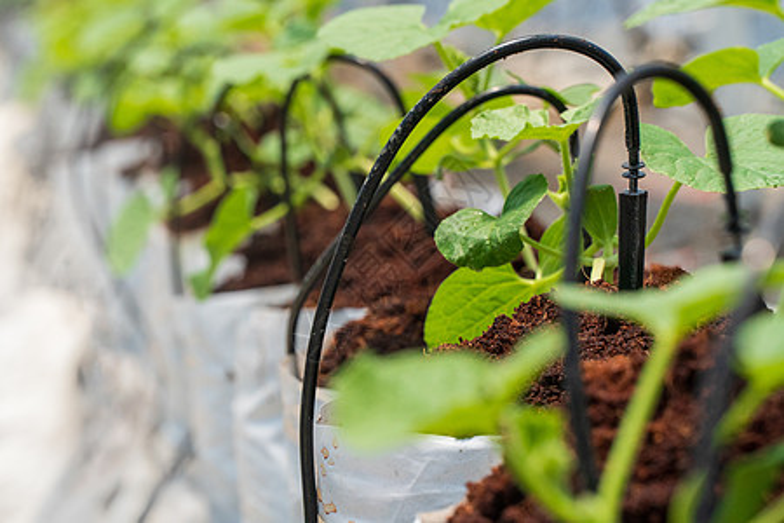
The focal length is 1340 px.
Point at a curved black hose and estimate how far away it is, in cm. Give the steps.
Position in the image: (577, 229)
Opposite edges: (588, 483), (671, 68)
Size in the image = sqrt((671 - 588)^2 + (483 - 68)^2) = 423 px
Physical size ≈ 18.0 cm
Depth = focal length * physical size / size in the image = 1340 * 18.0 / 423 = 57.0 cm
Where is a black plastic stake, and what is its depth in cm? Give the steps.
Position in the image: (631, 237)
Opposite edges: (629, 290), (633, 192)
Size in the image = sqrt((633 - 629)^2 + (290 - 192)^2) = 98 px
Physical size ≈ 5.6 cm
Depth = focal length * physical size / size in the image = 1340 * 5.6 / 98 = 76.6 cm
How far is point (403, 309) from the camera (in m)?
0.975
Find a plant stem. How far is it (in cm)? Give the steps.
Position in the image: (662, 213)
Opposite edges: (647, 246), (678, 182)
Size in the image = sqrt((678 - 647)^2 + (246 - 182)^2) = 71 px
Physical size ≈ 4.5 cm
Depth = focal length * physical size / size in the image = 1340 * 4.5 / 71 = 84.9 cm
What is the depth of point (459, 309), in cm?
86.9
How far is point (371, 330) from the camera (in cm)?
95.9
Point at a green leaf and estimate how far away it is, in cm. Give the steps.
Position in the image: (434, 391)
Opposite edges: (335, 414), (560, 354)
Size in the image = sqrt((560 - 335)^2 + (414 - 354)^2) = 233 px
Physical size ≈ 9.3 cm
Depth = focal length * physical size / size in the image = 1340 * 9.3 / 233 = 53.5 cm
